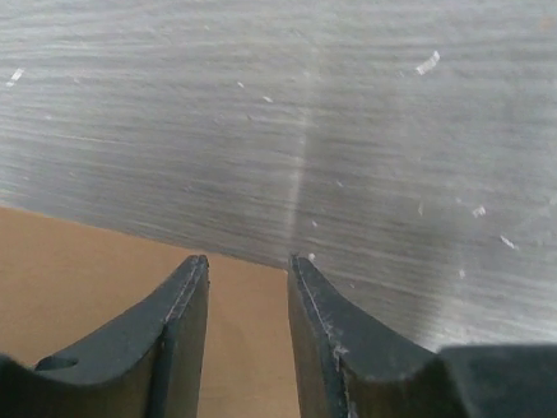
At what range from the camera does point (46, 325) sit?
0.117 metres

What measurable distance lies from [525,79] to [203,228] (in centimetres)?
18.8

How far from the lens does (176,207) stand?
1.040 ft

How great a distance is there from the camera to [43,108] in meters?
0.387

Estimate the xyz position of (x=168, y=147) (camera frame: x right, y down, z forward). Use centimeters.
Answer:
(-7.1, -4.0, 31.9)

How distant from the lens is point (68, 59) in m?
0.371

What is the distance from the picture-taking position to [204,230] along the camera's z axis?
305mm

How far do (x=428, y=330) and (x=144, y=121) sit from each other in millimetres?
217

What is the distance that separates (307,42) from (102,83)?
6.49 inches

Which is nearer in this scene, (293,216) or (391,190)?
(391,190)

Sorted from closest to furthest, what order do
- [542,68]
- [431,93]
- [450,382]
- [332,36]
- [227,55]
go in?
1. [450,382]
2. [542,68]
3. [431,93]
4. [332,36]
5. [227,55]

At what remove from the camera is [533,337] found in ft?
0.709

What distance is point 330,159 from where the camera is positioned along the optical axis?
0.262 meters

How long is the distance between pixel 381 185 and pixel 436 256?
0.139 ft

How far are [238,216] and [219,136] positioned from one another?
49 mm

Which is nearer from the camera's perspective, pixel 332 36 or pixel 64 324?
pixel 64 324

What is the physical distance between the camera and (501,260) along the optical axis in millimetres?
222

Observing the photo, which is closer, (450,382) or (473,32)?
(450,382)

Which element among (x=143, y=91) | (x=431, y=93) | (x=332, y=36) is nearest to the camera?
(x=431, y=93)

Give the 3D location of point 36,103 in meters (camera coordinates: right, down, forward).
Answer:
(-0.196, -0.085, 0.393)

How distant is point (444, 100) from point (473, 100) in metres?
0.013

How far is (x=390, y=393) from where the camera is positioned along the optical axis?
0.046m

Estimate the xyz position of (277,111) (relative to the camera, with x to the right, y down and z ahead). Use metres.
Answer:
(-0.001, -0.054, 0.278)
